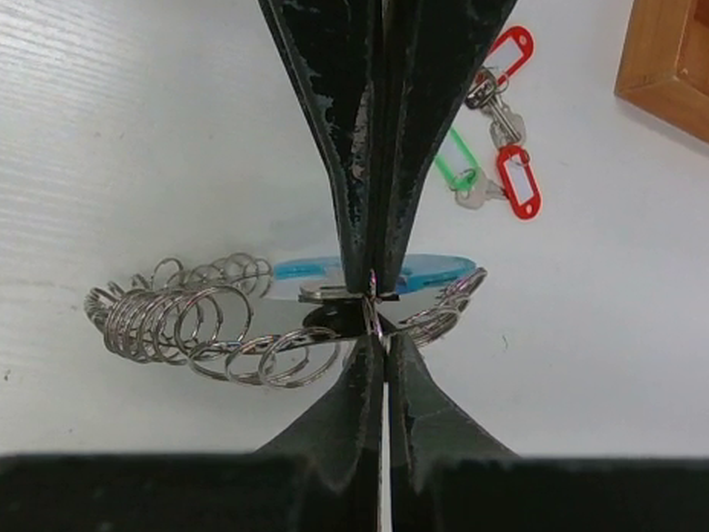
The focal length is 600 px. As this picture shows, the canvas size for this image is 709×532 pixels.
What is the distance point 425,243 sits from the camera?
0.345m

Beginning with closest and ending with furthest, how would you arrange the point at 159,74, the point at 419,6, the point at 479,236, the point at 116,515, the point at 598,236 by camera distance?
the point at 116,515, the point at 419,6, the point at 159,74, the point at 479,236, the point at 598,236

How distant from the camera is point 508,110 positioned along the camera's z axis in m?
0.360

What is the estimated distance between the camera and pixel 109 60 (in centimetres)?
28.1

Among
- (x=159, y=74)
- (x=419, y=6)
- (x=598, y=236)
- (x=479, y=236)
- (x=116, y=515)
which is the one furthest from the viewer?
(x=598, y=236)

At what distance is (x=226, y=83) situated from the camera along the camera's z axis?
30.0 cm

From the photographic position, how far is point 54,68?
273 millimetres

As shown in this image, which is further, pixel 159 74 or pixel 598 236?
pixel 598 236

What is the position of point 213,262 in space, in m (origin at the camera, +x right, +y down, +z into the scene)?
(-0.069, -0.002, 0.300)

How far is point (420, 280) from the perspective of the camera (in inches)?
6.54

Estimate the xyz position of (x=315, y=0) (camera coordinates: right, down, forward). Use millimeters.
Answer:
(-6, -38, 88)

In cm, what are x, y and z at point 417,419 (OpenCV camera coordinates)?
(1.0, 2.3, 9.0)

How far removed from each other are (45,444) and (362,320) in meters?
0.200

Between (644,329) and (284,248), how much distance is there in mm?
268

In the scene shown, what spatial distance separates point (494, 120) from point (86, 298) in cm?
24.4

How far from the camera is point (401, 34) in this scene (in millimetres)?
95

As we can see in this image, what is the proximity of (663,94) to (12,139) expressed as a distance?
14.42 inches

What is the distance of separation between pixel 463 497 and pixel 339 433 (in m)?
0.055

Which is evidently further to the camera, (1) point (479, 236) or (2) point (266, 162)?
(1) point (479, 236)

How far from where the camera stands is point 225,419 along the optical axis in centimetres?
30.7

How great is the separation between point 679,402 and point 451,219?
242 millimetres

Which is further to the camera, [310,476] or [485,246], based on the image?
[485,246]

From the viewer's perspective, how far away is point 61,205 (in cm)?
27.6
